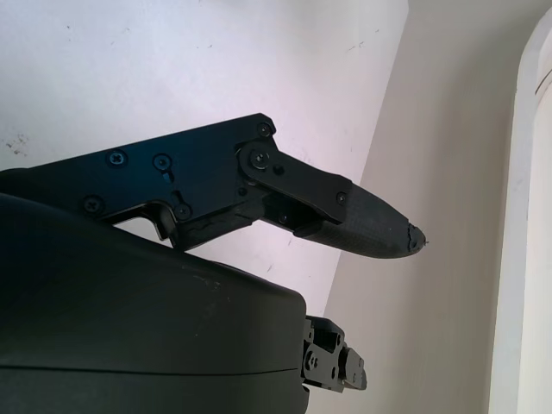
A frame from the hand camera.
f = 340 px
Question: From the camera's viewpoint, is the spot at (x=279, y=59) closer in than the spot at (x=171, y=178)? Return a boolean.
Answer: false

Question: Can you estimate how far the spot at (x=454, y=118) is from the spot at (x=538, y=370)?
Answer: 451 mm

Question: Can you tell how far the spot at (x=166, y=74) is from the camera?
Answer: 245 mm

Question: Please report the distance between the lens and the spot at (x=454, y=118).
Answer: 666 mm

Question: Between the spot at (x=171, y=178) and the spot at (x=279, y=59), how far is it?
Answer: 334 mm

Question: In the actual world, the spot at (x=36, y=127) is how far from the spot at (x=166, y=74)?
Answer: 98 mm

